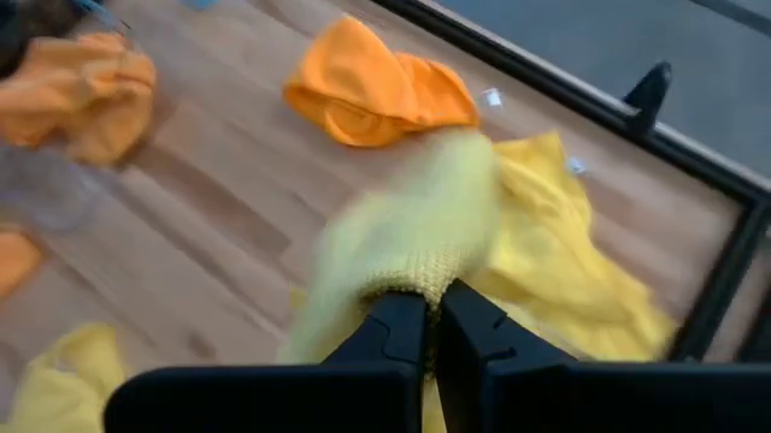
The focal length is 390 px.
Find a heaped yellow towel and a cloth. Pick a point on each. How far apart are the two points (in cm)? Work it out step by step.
Heaped yellow towel: at (74, 377), depth ≈ 39.9 cm
Cloth: at (378, 94), depth ≈ 44.4 cm
Offset in the image plane ≈ 43.7 cm
Depth offset = 44.4 - 39.9 = 4.5 cm
Total distance = √(offset in the image plane² + depth offset²) = √(43.7² + 4.5²) = 43.9 cm
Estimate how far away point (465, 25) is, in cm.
49.8
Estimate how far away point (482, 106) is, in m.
0.482
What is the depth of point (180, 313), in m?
0.434
